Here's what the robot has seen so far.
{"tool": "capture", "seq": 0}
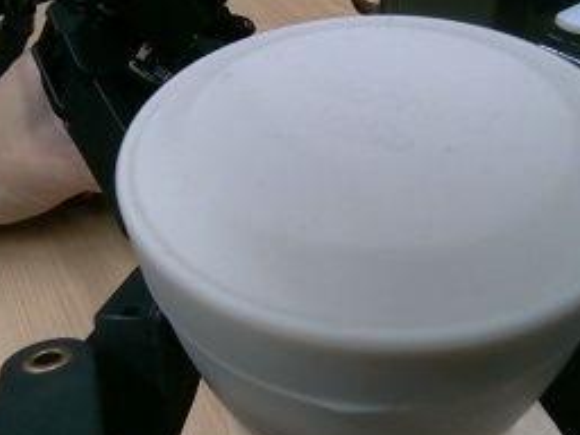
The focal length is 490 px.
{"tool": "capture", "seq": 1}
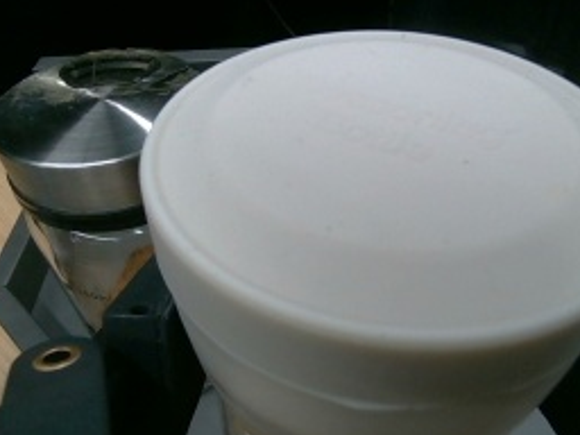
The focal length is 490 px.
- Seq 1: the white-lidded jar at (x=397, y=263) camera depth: 47mm
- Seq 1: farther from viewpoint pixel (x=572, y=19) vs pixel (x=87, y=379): pixel (x=572, y=19)
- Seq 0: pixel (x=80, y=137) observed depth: 159mm
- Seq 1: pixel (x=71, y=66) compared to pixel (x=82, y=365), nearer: pixel (x=82, y=365)
